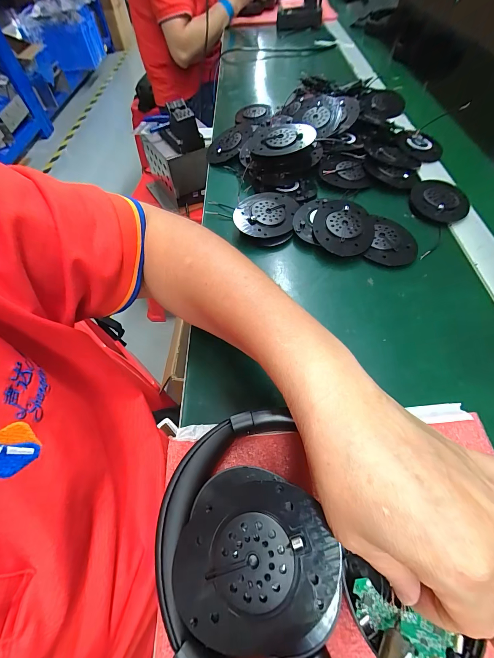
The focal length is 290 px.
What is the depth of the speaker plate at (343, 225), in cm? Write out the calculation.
Edge pixels: (312, 228), (374, 228)
Real span ≈ 7.1 cm
Span in pixels = 374 − 312 = 62 px
Distance from the camera = focal length × real span ÷ span in pixels = 290 × 7.1 ÷ 62 = 33.2 cm
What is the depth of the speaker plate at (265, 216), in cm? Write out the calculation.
Edge pixels: (232, 214), (294, 214)
Real span ≈ 7.4 cm
Span in pixels = 294 − 232 = 62 px
Distance from the camera = focal length × real span ÷ span in pixels = 290 × 7.4 ÷ 62 = 34.6 cm
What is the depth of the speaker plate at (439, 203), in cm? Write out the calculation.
Edge pixels: (409, 204), (470, 204)
Real span ≈ 7.7 cm
Span in pixels = 470 − 409 = 61 px
Distance from the camera = focal length × real span ÷ span in pixels = 290 × 7.7 ÷ 61 = 36.6 cm
